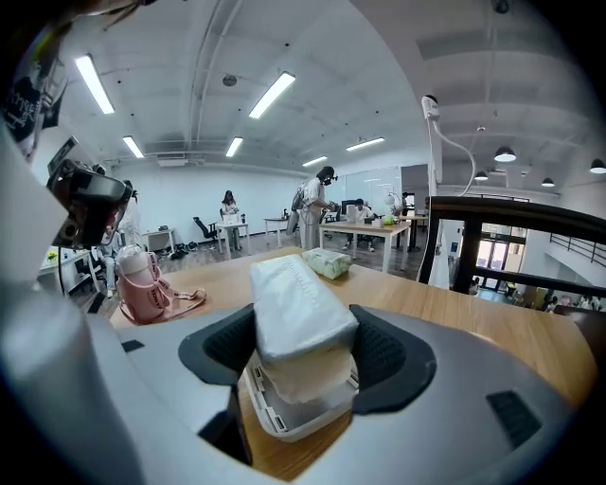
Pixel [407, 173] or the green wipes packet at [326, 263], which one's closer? The green wipes packet at [326, 263]
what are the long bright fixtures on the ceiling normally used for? they're used for lighting up the room.
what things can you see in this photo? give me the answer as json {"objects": ["tissue pack", "open plastic container", "packet", "bottle with strap", "wooden table", "gripper", "people", "desks", "ceiling lights"]}
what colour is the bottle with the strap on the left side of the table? it's pink.
